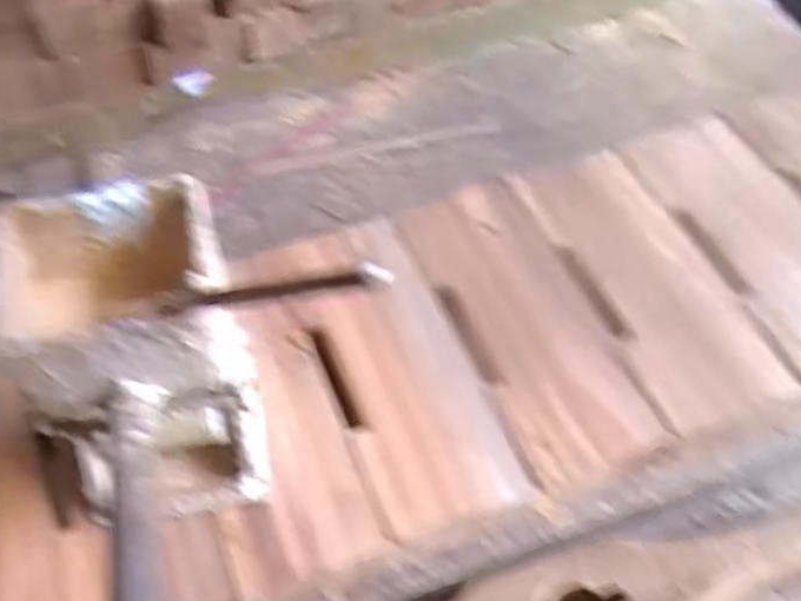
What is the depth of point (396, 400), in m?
0.599
